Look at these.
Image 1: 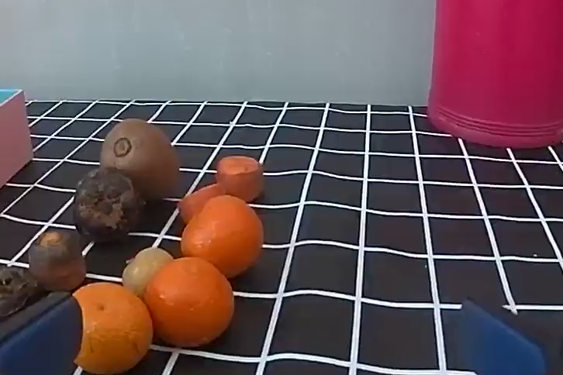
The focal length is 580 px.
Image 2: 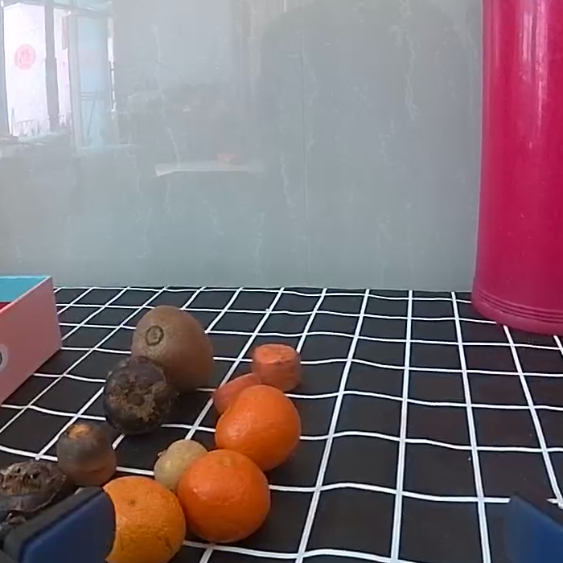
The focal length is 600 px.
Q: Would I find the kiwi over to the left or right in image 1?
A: Left.
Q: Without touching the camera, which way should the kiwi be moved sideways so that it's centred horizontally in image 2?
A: Right.
